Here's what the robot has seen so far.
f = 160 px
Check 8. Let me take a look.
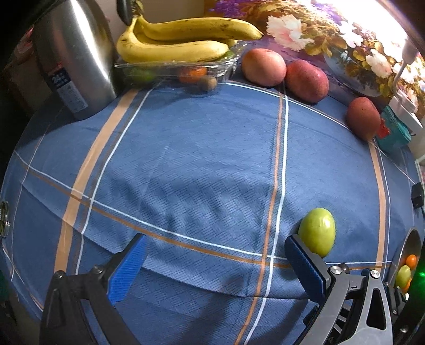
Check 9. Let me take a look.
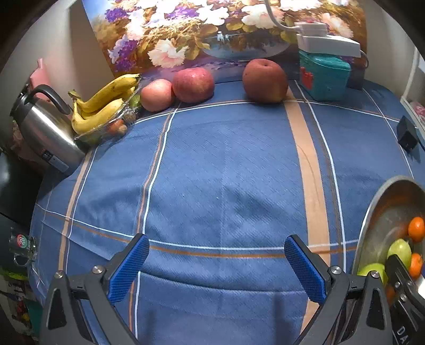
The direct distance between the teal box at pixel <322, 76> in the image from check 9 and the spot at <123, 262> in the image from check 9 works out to 0.329 metres.
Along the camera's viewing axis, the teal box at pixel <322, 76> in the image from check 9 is 0.172 metres out.
